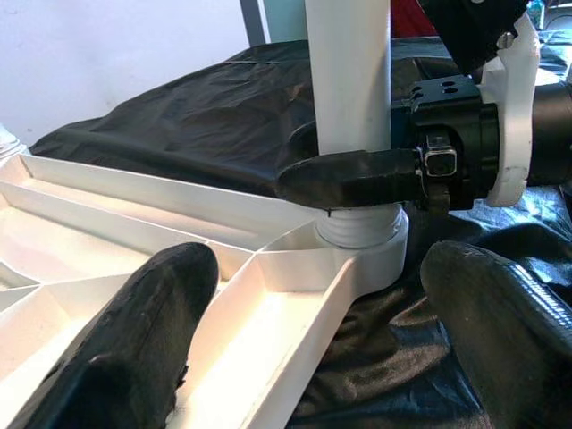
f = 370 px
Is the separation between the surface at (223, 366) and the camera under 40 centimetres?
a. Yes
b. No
a
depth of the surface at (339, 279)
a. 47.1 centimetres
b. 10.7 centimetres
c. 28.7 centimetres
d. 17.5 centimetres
d
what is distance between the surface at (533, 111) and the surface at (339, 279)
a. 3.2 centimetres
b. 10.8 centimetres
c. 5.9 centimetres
b
